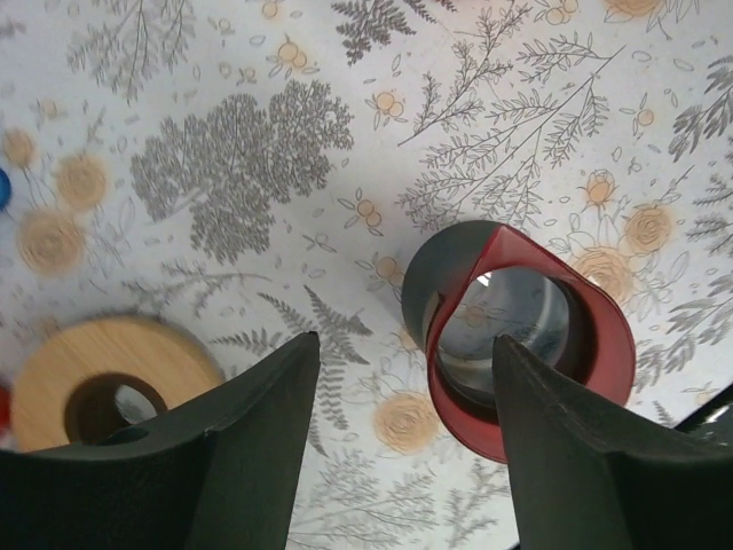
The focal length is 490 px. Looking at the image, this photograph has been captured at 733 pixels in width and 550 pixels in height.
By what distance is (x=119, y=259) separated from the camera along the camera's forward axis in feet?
1.001

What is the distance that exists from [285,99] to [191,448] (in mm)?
248

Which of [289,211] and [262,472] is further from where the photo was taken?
[289,211]

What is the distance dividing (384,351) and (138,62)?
0.215 metres

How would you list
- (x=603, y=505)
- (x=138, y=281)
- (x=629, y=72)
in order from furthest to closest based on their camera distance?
1. (x=138, y=281)
2. (x=629, y=72)
3. (x=603, y=505)

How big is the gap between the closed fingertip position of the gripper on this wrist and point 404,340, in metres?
0.152

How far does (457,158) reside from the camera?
0.920 ft

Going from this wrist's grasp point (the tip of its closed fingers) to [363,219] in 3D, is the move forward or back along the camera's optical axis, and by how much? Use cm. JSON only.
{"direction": "forward", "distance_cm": 14.1}

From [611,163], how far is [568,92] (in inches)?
1.87

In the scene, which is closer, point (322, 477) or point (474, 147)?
point (474, 147)

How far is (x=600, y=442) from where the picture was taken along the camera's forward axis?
6.8 centimetres

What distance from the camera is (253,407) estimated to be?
3.60 inches

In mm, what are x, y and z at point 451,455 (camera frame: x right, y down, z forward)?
(55, 115, 308)

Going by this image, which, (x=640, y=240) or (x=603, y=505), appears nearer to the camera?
(x=603, y=505)

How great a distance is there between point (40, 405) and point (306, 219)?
0.598 feet

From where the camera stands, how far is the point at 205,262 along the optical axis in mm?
301

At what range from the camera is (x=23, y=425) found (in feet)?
0.972

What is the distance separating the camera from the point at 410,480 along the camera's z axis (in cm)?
31.3

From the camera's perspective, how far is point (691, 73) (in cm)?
26.3

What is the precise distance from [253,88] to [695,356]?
310 millimetres

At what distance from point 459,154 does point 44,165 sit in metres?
0.239

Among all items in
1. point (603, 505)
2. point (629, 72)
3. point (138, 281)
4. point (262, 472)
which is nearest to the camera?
point (603, 505)

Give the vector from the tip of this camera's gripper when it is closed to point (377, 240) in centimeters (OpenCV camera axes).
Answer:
(-0.5, -4.1, 14.3)

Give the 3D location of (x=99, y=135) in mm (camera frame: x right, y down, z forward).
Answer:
(-151, -79, 295)

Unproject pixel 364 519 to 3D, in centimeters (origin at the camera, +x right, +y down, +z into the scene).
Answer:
(-0.1, 15.9, 31.9)

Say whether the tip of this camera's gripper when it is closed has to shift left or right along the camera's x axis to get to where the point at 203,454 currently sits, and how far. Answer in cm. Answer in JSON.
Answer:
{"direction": "left", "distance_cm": 3.5}

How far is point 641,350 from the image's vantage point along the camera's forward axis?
0.946 ft
